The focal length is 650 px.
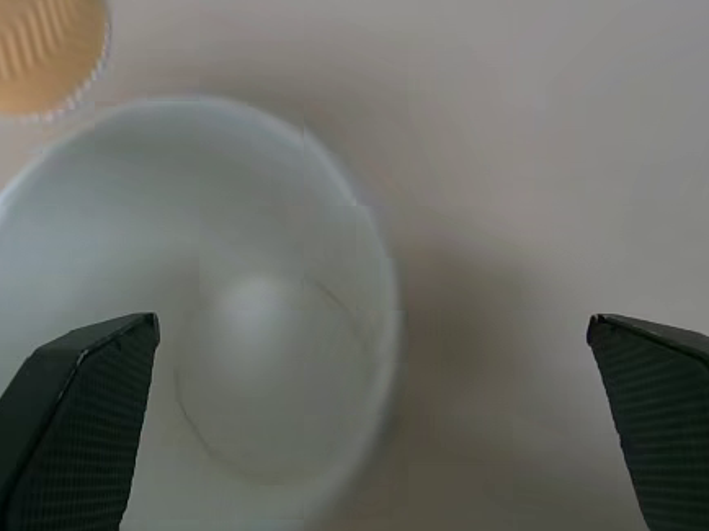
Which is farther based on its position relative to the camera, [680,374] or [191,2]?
[191,2]

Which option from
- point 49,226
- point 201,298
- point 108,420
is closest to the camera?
point 108,420

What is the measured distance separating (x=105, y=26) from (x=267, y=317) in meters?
0.12

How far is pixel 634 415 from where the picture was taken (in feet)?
0.31

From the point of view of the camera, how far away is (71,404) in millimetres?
68

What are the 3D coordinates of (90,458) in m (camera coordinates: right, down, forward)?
(-0.031, 0.023, 0.073)

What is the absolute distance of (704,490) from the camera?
0.08m

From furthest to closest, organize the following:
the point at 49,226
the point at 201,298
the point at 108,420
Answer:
the point at 201,298
the point at 49,226
the point at 108,420

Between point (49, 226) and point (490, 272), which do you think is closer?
point (49, 226)

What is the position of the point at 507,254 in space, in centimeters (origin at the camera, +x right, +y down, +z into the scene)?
(4.2, -0.3, 18.2)

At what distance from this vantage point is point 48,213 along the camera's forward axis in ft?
0.40

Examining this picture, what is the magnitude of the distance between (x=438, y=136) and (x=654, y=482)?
127mm

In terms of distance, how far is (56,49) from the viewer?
18.2cm

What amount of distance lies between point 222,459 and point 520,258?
0.10 m

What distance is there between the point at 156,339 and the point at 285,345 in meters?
0.07

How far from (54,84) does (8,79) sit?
17 mm

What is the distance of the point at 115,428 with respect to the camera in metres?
0.08

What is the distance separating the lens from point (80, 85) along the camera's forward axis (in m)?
0.21

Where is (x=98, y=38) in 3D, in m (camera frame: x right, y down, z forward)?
(-0.083, -0.074, 0.205)

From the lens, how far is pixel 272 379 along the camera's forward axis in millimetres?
173

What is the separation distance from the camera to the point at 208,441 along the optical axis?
0.556 ft

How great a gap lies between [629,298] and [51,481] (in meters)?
0.15

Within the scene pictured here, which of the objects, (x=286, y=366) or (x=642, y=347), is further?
(x=286, y=366)
